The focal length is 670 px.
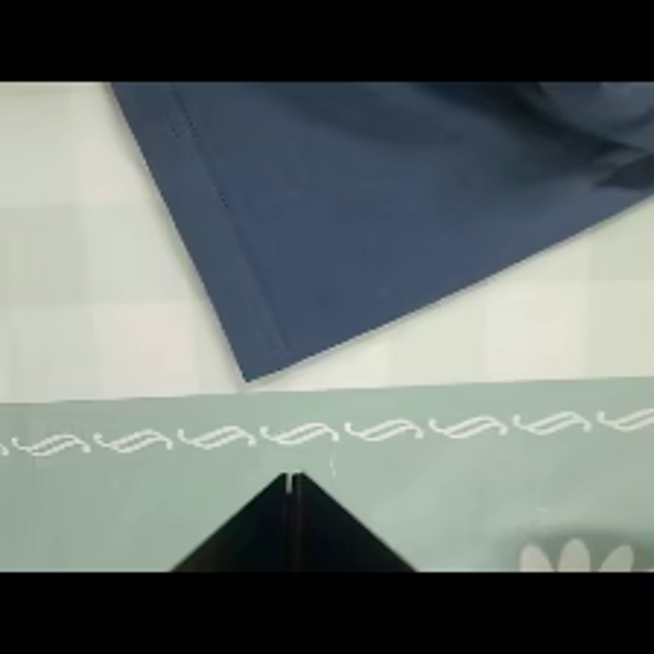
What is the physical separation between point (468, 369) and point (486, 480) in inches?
2.04

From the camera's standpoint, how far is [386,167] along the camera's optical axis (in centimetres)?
28.0

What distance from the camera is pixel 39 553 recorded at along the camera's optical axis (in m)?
0.315

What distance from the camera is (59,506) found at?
12.21 inches

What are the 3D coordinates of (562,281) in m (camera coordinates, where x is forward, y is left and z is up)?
(0.285, -0.118, 0.035)

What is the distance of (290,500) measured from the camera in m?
0.174

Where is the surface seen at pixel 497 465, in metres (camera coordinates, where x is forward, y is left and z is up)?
(0.300, -0.096, -0.046)

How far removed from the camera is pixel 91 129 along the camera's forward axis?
27.7 centimetres

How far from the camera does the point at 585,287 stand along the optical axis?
28.6 centimetres

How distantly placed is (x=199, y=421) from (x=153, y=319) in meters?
0.050

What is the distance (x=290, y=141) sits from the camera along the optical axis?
278 mm

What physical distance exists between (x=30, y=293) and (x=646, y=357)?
269mm

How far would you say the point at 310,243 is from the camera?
286 millimetres

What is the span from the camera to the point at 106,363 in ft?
0.975

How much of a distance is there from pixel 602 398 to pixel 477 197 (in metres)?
0.105

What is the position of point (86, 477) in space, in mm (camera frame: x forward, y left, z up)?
(307, 91, -52)

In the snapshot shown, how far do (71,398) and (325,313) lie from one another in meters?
0.120

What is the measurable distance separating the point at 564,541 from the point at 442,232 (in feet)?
0.496
